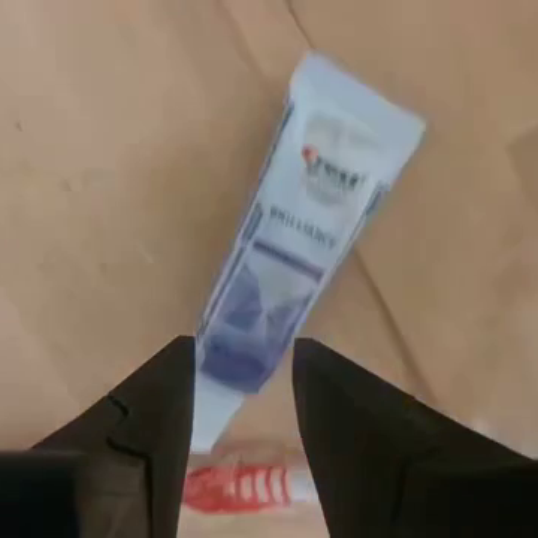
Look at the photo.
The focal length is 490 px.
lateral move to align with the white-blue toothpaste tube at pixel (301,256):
Right: 1.2 centimetres
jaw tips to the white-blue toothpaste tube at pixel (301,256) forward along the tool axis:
1.2 centimetres
